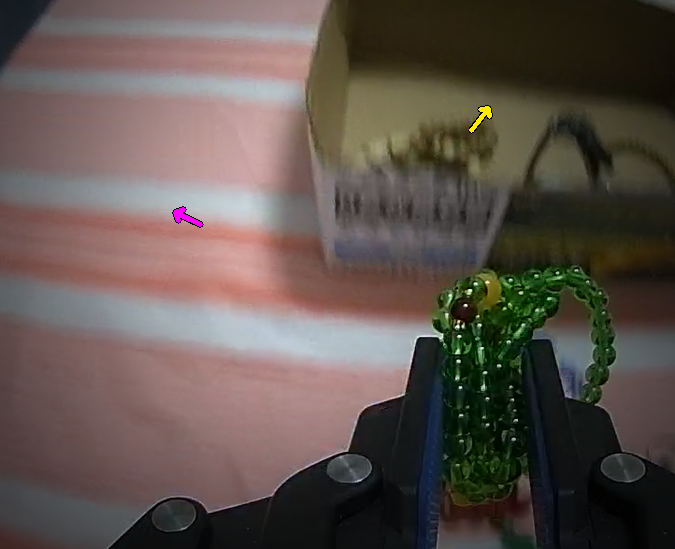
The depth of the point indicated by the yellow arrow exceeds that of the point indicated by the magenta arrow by 5.9 cm.
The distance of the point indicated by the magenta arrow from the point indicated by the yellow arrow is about 23.3 cm.
